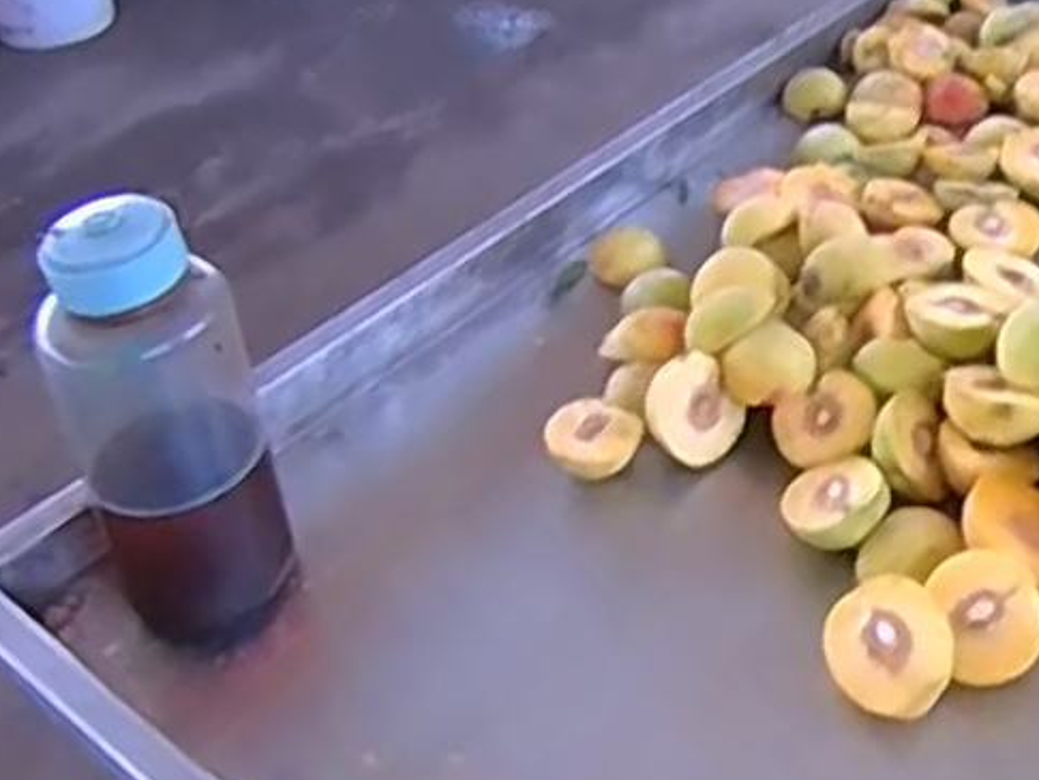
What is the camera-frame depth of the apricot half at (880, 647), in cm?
67.2
